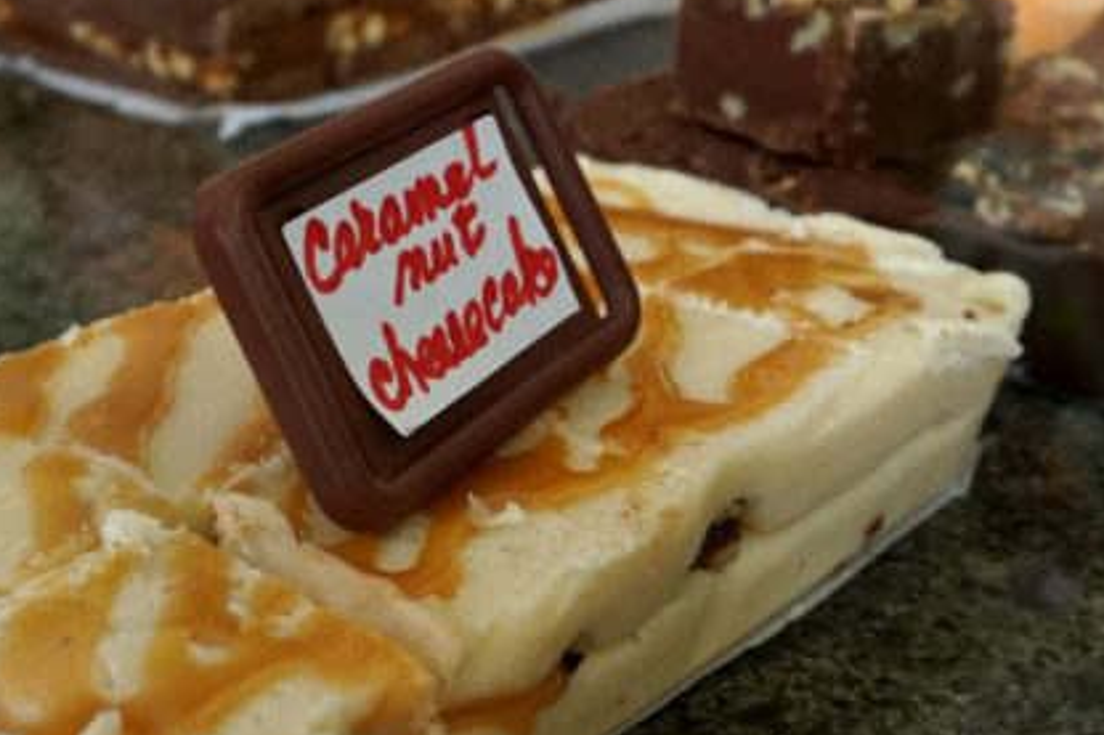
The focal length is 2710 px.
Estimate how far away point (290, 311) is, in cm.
55.2
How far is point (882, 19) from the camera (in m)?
0.758
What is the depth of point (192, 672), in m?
0.519
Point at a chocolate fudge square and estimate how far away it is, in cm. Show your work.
Position in the image: (837, 57)
Opposite edges: (675, 41), (1001, 70)
Apparent size = sqrt((1001 - 675)**2 + (70 - 41)**2) = 327 px
True size ~ 9.3 cm
Distance = focal length * true size / apparent size = 2710 * 9.3 / 327 = 77.1 cm
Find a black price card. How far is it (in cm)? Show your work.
Position in the image: (415, 285)
Opposite edges: (306, 478), (529, 67)
Apparent size = sqrt((529 - 306)**2 + (478 - 67)**2) = 468 px
True size ~ 9.9 cm
Distance = focal length * true size / apparent size = 2710 * 9.9 / 468 = 57.3 cm
